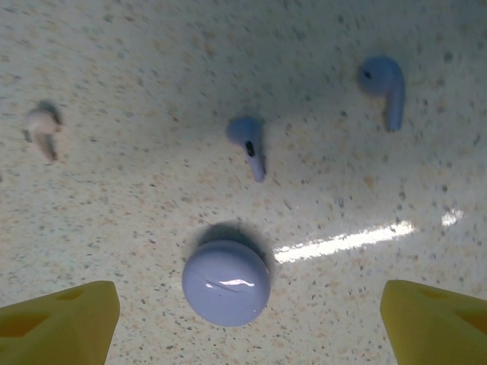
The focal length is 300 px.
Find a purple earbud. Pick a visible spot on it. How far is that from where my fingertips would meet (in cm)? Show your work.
Where the fingertips would meet: at (249, 296), depth ≈ 9.3 cm
Purple earbud: at (381, 77), depth ≈ 12.2 cm
Forward = object depth − fingertip depth = 12.2 − 9.3 = 2.9 cm
Right of the fingertips ≈ 5.5 cm
Down from the fingertips ≈ -7.9 cm
Total distance = √(forward² + right² + down²) = √(2.9² + 5.5² + (-7.9)²) = 10.1 cm
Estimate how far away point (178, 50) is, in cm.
14.7
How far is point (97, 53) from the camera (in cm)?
15.7
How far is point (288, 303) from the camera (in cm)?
17.0
